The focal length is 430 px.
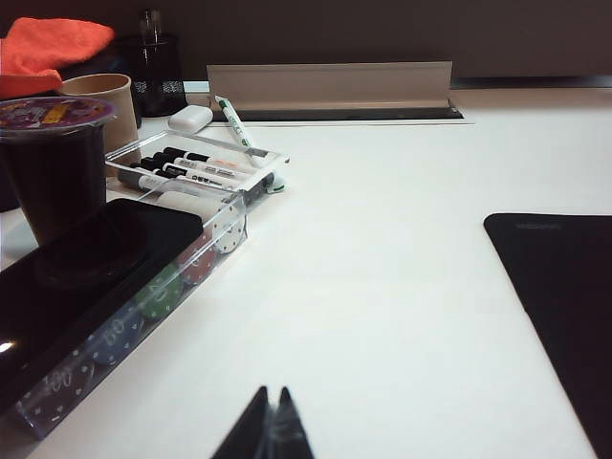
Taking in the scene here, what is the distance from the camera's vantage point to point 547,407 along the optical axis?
234mm

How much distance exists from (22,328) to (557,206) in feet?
1.378

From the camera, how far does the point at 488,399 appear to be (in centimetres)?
23.9

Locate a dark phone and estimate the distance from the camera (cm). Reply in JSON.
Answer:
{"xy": [76, 286], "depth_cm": 24.1}

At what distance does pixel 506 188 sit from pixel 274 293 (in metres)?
0.265

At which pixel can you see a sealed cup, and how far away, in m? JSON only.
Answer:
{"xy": [54, 163], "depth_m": 0.283}

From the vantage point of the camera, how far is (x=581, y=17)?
2.088 feet

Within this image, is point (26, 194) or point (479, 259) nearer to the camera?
point (26, 194)

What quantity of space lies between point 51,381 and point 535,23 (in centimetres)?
73.1

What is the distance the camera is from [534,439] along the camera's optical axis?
0.220 meters

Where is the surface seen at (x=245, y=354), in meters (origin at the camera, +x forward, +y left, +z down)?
(0.267, 0.042, 0.076)

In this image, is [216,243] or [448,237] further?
[448,237]

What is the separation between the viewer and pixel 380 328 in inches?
11.13

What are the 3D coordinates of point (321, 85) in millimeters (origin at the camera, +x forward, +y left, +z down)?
(661, -12, -221)

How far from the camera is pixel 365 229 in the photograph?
0.378m

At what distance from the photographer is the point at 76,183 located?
29.8 cm

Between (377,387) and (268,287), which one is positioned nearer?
(377,387)

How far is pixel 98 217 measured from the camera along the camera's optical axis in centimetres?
29.9

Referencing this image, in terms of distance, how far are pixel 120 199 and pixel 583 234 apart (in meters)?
0.367
